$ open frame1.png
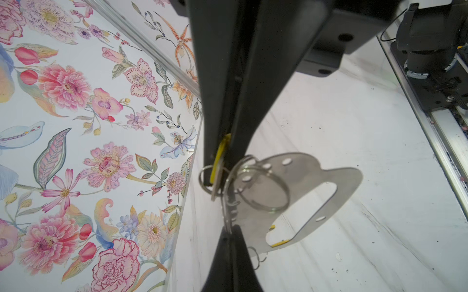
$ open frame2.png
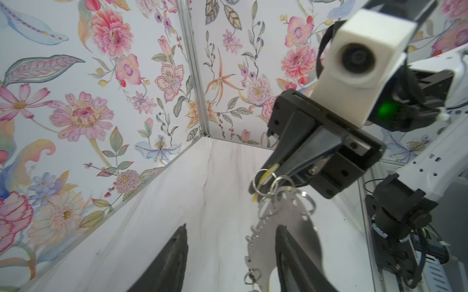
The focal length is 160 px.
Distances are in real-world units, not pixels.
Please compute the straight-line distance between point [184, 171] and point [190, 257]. 330 millimetres
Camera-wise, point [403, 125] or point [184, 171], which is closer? point [403, 125]
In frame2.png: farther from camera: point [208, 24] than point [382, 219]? yes
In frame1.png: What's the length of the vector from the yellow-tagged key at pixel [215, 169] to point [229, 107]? 27 millimetres
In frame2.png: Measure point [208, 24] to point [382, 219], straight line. 847 millimetres
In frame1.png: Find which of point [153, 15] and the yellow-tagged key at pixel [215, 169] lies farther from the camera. point [153, 15]
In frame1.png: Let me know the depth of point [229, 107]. 69 millimetres
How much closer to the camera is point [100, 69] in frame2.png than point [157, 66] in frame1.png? 262 millimetres
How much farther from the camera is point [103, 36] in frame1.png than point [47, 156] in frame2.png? 177 millimetres
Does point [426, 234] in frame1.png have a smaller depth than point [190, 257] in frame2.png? yes
